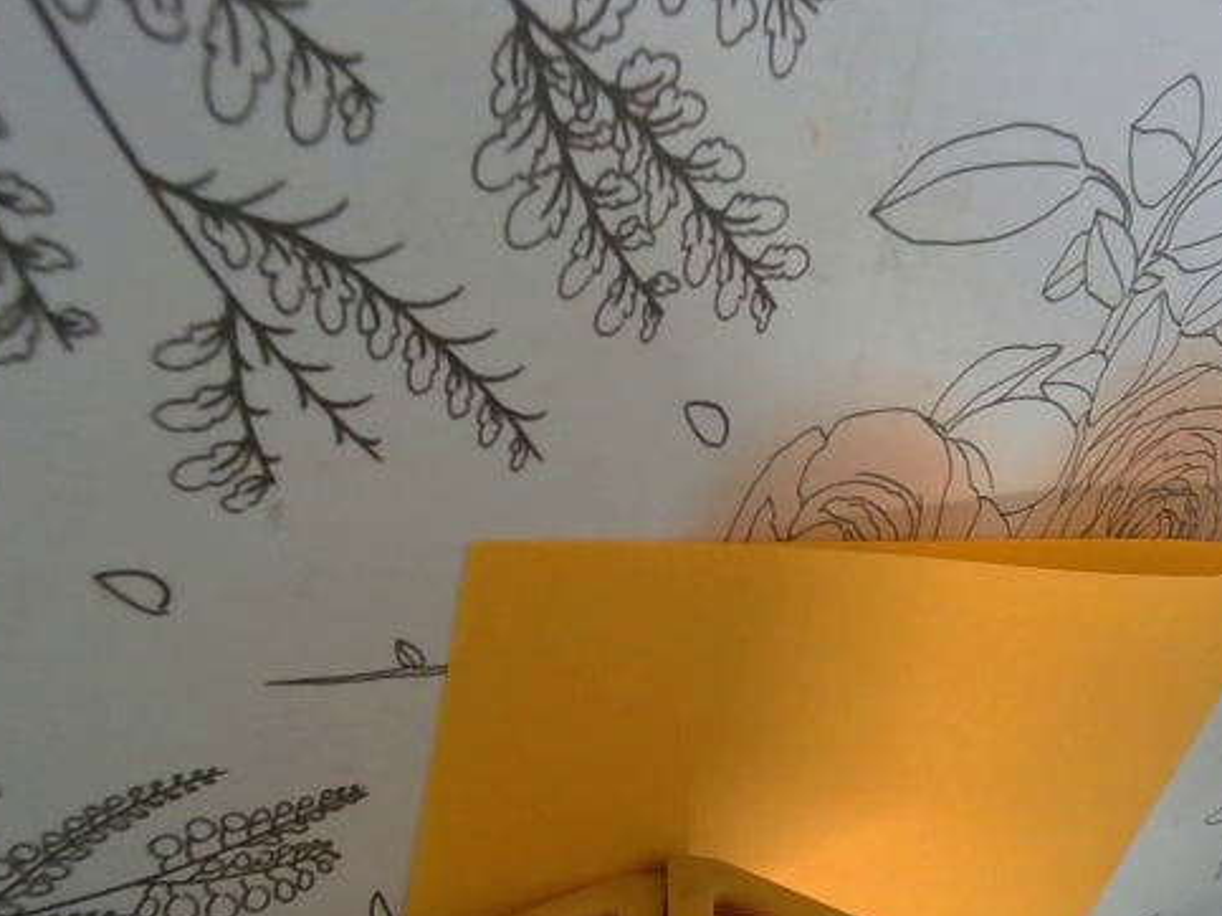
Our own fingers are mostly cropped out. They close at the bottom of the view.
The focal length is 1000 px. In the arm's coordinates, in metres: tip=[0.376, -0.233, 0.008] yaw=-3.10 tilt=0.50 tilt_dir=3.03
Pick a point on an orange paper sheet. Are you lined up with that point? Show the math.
Orange paper sheet: at (932, 732)
Spot straight below the gripper: (659, 908)
Gap right in the picture ≈ 0.030 m
Gap up in the picture ≈ 0.010 m
Picture right, in the arm's axes = (cos(yaw), sin(yaw)) = (cos(-3.10), sin(-3.10)) = (-0.999, -0.042)
Picture up, in the arm's axes = (-sin(yaw), cos(yaw)) = (0.042, -0.999)
Move = gap right × picture right + gap up × picture up = 0.030 × (-0.999, -0.042) + 0.010 × (0.042, -0.999) = (-0.030, -0.011) m
Goal = tip + move = (0.376, -0.233) + (-0.030, -0.011) = (0.346, -0.244) m
Distance to move = √((-0.030)² + (-0.011)²) = 0.032 m
Lined up (within 0.02 m)? 0.032 ≥ 0.02, so no
